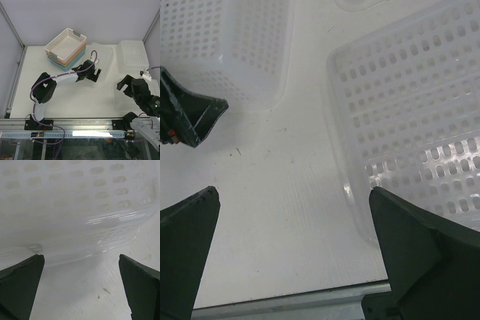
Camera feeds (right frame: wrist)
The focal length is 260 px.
Relative to my fingers, the large container at (209, 46) is on my left.
